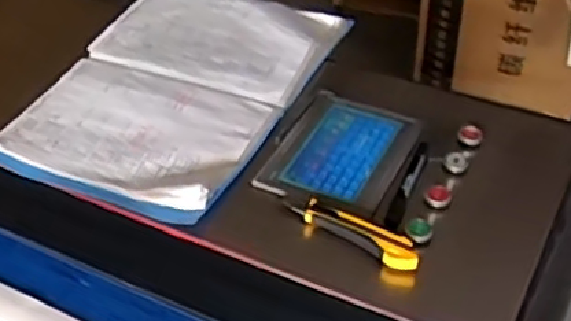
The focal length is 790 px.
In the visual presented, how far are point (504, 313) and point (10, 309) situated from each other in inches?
19.16

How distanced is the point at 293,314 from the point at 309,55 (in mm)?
416

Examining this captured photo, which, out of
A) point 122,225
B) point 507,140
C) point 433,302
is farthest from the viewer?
point 507,140

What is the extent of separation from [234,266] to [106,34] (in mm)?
460

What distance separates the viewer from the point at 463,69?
6.743 ft

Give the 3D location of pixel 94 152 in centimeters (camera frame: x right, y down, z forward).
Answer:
(-23.3, -0.9, 94.5)

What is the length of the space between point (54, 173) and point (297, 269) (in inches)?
12.36

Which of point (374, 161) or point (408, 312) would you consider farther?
point (374, 161)

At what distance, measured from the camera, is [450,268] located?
0.808 m

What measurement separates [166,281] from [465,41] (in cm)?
139.5

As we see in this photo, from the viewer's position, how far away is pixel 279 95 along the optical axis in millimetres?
1017

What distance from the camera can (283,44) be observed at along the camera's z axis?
1.093 metres

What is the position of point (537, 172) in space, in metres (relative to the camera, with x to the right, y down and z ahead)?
(0.294, 0.014, 0.944)

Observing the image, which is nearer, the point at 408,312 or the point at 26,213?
the point at 408,312

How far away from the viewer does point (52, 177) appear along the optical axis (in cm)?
91.5

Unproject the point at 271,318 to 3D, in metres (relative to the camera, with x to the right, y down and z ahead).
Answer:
(-0.014, 0.156, 0.771)

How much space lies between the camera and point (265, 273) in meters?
0.813

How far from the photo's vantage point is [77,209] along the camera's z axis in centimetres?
88.4

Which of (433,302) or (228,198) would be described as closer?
(433,302)

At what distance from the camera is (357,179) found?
0.915m

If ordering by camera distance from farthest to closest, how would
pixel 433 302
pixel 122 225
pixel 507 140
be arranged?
pixel 507 140 > pixel 122 225 > pixel 433 302

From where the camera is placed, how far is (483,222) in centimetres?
87.5

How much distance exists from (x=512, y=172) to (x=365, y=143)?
17.3 cm
